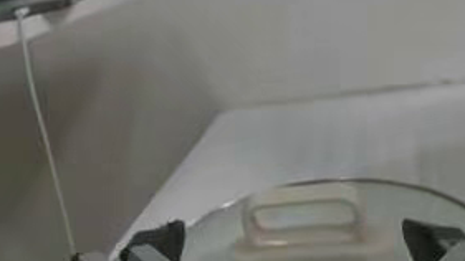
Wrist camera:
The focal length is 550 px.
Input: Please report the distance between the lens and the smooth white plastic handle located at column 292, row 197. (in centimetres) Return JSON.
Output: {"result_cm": 37.7}
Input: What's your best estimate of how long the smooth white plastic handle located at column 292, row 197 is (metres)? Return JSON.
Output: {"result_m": 0.088}
